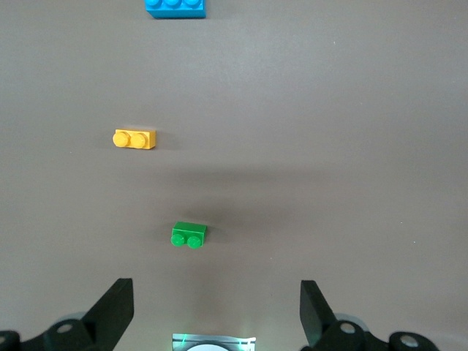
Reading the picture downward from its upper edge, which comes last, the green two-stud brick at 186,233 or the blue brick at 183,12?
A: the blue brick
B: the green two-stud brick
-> B
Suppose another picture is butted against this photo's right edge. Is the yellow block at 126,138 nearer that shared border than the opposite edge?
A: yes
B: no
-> B
